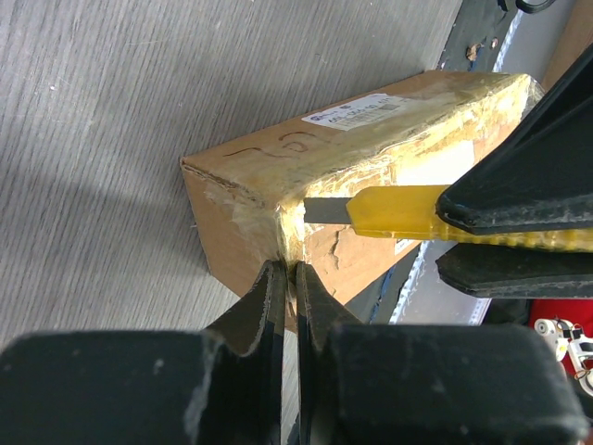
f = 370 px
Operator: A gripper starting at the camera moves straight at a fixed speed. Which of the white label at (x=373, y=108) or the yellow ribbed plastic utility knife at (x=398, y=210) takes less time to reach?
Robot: the yellow ribbed plastic utility knife
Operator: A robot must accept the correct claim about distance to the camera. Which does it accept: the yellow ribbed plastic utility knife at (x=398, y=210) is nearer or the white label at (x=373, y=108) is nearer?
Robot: the yellow ribbed plastic utility knife is nearer
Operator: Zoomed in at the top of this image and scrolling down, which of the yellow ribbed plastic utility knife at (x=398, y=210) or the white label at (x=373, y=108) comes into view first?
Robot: the white label
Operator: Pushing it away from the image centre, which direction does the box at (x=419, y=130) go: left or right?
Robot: right
